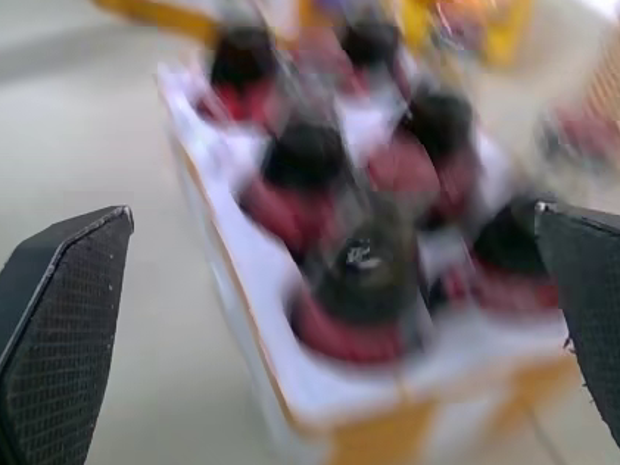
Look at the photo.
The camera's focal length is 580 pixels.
Work out which of the spot at pixel (619,237) and the spot at pixel (393,38) is closer to the camera. Answer in a sentence.
Of the spot at pixel (619,237) and the spot at pixel (393,38), nearest the camera position is the spot at pixel (619,237).

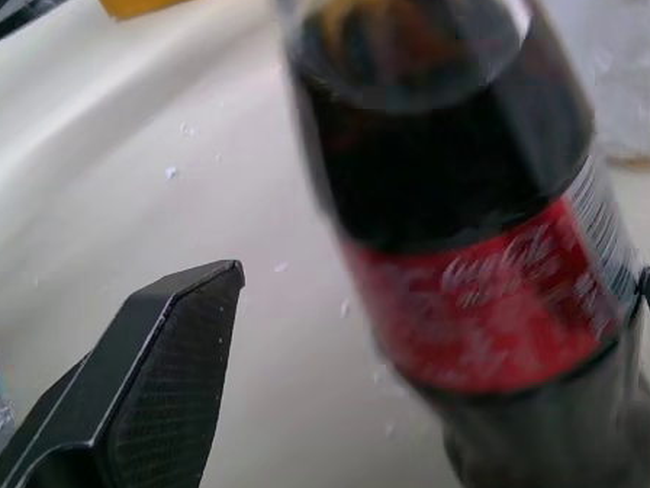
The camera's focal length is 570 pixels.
Work out which of the spot at pixel (179,102) and the spot at pixel (200,340) is closer to the camera. Answer in a sentence.
Of the spot at pixel (179,102) and the spot at pixel (200,340), nearest the camera position is the spot at pixel (200,340).

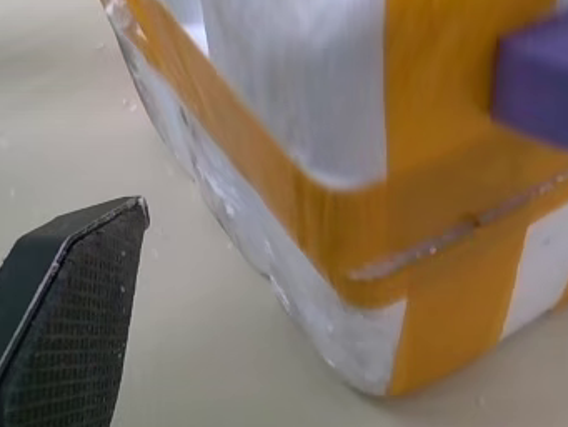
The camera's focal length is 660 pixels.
Work out which of the spot at pixel (82,341) and the spot at pixel (380,292) is closer to the camera. Answer in a sentence.
Of the spot at pixel (82,341) and the spot at pixel (380,292), nearest the camera position is the spot at pixel (82,341).

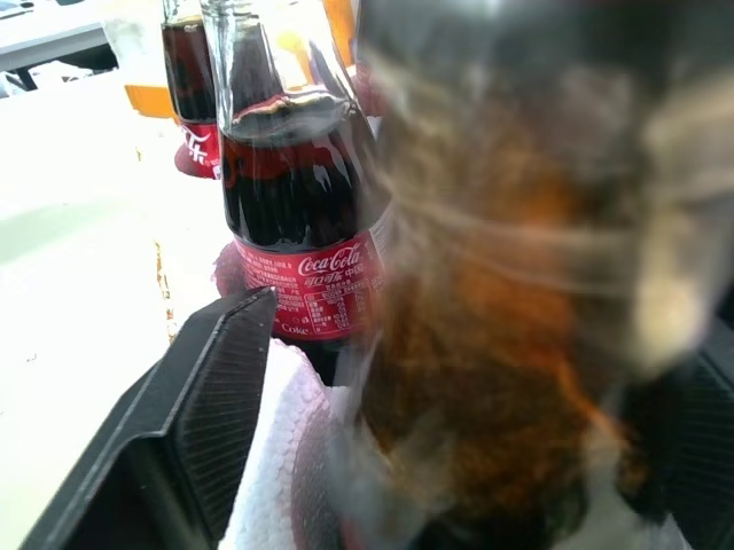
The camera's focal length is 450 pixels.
Work out which of the spot at pixel (264,119) and the spot at pixel (195,376) is closer to the camera. Answer in a sentence.
Of the spot at pixel (264,119) and the spot at pixel (195,376), nearest the camera position is the spot at pixel (195,376).

